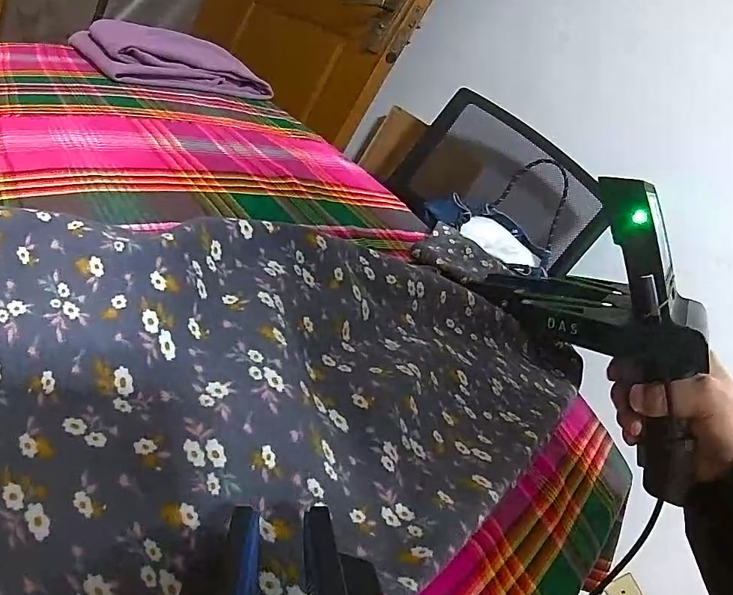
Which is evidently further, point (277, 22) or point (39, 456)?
point (277, 22)

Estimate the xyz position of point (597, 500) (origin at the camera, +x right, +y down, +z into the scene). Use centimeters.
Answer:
(15.6, 12.0, 25.1)

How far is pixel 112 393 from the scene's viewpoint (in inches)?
4.94

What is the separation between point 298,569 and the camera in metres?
0.114

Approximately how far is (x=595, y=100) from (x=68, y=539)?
3.884ft

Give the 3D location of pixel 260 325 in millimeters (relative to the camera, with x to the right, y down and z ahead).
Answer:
(-41, 10, 172)

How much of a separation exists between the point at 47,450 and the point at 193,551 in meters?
0.051

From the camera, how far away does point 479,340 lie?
30.4cm

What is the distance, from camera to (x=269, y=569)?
0.109m

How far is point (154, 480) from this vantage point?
0.111m

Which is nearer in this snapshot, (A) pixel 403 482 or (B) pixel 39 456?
(B) pixel 39 456

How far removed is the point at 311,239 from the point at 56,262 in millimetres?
122

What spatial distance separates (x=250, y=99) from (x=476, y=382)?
0.462 metres

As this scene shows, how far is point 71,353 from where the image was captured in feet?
0.402

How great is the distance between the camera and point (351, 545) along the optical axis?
130 mm

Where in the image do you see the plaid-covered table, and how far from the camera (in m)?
(64, 121), 0.271 m

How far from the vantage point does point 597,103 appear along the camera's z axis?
3.032 ft

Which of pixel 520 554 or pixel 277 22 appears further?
pixel 277 22
